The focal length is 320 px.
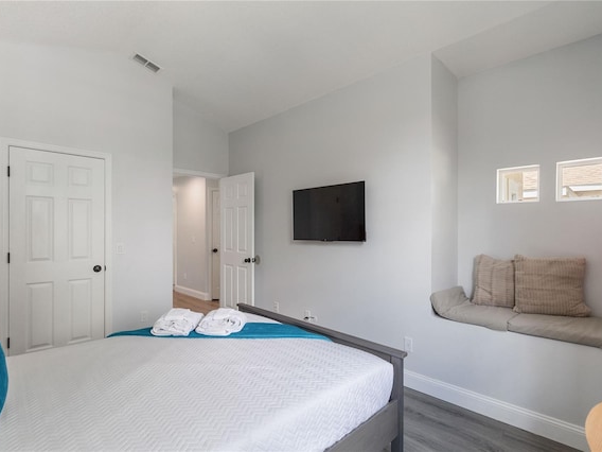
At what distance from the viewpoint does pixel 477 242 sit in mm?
2902

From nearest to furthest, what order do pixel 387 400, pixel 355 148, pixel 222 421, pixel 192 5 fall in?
pixel 222 421 → pixel 387 400 → pixel 192 5 → pixel 355 148

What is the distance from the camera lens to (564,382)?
1987mm

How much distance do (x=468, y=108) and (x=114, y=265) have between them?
376cm

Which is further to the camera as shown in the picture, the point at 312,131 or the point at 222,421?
the point at 312,131

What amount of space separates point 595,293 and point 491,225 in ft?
2.80

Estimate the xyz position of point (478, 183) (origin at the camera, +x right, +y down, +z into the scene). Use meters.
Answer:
(1.63, -0.39, 2.90)

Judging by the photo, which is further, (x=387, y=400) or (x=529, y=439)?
(x=529, y=439)

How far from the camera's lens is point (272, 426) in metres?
1.11

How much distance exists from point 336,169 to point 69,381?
2720 millimetres

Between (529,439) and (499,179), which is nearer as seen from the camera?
(529,439)

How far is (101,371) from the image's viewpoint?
1.51 m

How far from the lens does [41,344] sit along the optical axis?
9.31 ft

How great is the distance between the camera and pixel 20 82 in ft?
9.01

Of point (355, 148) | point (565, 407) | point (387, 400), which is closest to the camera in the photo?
point (387, 400)

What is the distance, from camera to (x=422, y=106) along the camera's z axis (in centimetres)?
269

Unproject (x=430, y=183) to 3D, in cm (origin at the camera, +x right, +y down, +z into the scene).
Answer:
(108, -36, 264)

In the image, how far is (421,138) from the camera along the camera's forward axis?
2.69 metres

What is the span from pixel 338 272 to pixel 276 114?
2148 millimetres

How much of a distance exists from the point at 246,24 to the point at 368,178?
5.49 ft

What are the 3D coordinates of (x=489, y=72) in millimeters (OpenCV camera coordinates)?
(1702, -1384, 2856)

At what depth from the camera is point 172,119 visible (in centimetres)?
373

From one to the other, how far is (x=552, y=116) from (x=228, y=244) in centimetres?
377
